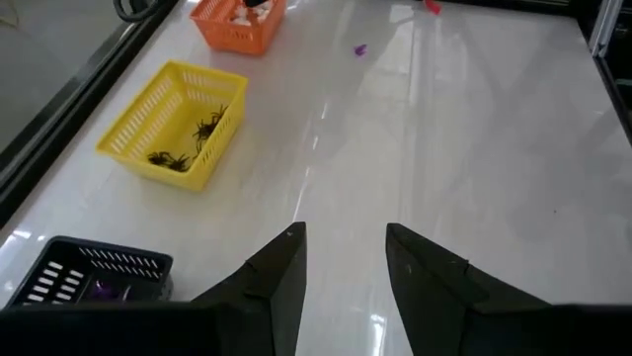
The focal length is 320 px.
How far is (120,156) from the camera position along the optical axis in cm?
32.4

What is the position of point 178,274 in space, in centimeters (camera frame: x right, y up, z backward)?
(-14.0, -9.3, -31.7)

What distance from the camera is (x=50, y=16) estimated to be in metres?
2.013

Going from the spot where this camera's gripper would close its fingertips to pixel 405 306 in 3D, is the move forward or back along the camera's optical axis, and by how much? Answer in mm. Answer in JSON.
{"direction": "back", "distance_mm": 21}

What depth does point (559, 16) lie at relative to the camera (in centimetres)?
57.6

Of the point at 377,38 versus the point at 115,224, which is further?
the point at 377,38

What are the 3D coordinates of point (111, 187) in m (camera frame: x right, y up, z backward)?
(-0.241, -0.007, -0.368)

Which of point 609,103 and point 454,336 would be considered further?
point 609,103

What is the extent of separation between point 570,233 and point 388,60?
13.12 inches

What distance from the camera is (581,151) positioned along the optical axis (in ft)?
1.350

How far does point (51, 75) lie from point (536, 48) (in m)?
2.217

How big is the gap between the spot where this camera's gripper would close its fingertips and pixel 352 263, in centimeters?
22.8

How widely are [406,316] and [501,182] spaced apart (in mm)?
356

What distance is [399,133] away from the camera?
41.9 cm

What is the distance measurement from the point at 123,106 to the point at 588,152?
0.622 m

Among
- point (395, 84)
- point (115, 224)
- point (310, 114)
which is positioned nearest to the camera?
point (115, 224)

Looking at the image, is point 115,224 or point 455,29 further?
point 455,29

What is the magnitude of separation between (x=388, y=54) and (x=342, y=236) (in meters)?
0.318

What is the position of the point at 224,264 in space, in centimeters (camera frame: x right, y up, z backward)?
(-9.5, -8.4, -32.4)

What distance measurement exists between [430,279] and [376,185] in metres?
0.308

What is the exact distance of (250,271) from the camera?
7.1 cm

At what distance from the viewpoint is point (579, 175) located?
392 millimetres

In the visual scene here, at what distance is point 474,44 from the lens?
0.526 metres

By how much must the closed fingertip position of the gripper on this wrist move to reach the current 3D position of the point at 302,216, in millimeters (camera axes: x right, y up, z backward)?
(-28, -19, -244)

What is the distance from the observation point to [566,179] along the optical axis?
15.25 inches

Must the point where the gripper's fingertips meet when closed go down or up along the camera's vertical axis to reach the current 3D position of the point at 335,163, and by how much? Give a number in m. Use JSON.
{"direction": "up", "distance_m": 0.041}

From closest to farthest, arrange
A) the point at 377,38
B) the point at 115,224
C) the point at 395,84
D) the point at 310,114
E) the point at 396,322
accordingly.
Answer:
the point at 396,322 → the point at 115,224 → the point at 310,114 → the point at 395,84 → the point at 377,38
